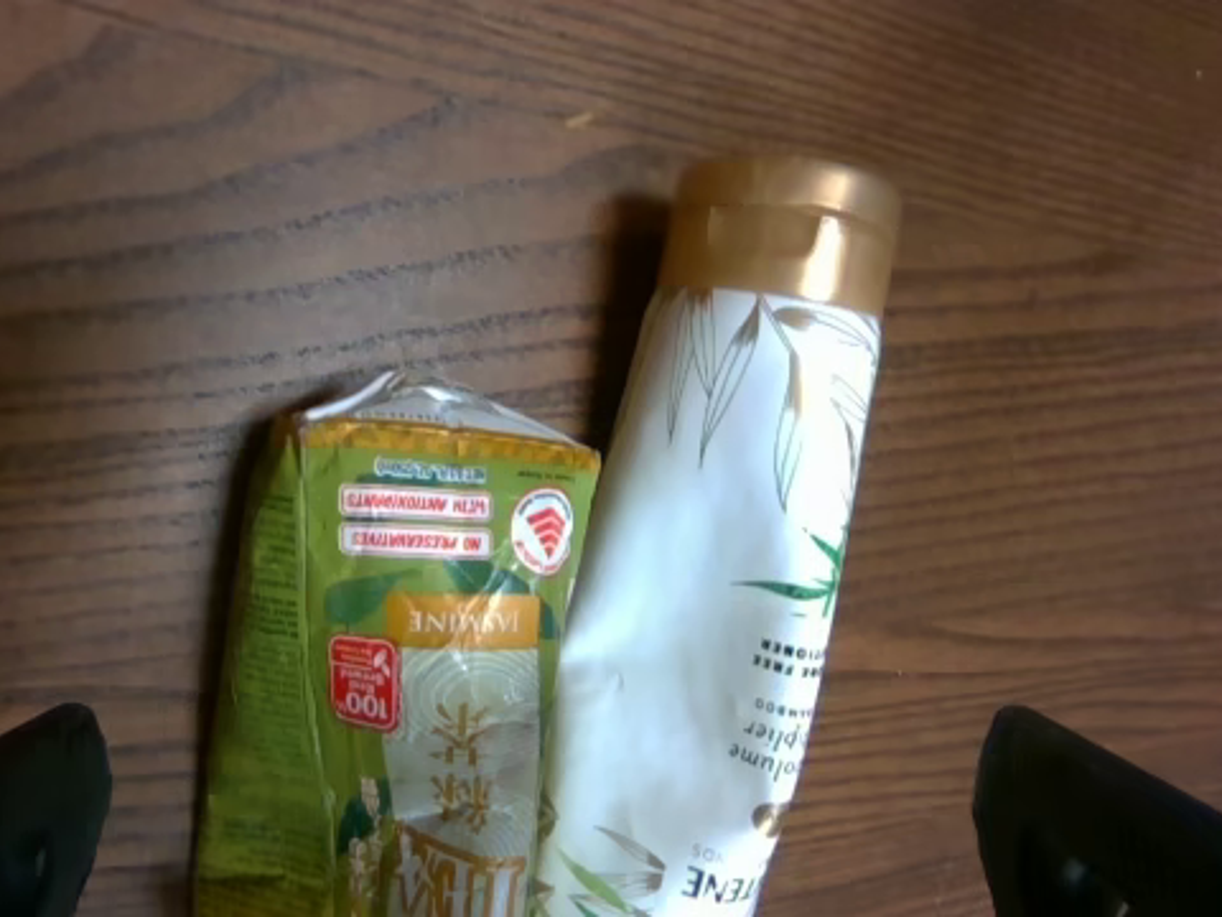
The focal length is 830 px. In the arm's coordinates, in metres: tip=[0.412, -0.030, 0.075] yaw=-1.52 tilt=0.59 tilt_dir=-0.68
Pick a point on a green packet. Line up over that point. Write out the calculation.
Green packet: pixel (418, 508)
Where the gripper would land: (421, 668)
Offset right in the picture ~ -0.001 m
Offset up in the picture ~ 0.025 m
Picture right, in the arm's axes = (cos(yaw), sin(yaw)) = (cos(-1.52), sin(-1.52)) = (0.051, -0.999)
Picture up, in the arm's axes = (-sin(yaw), cos(yaw)) = (0.999, 0.051)
Move = offset right * picture right + offset up * picture up = -0.001 * (0.051, -0.999) + 0.025 * (0.999, 0.051) = (0.025, 0.002) m
New position = tip + move = (0.412, -0.030) + (0.025, 0.002) = (0.437, -0.028) m
Distance to move = sqrt(0.025**2 + 0.002**2) = 0.025 m
Lined up before the move (within 0.02 m)? 0.025 >= 0.02, so no
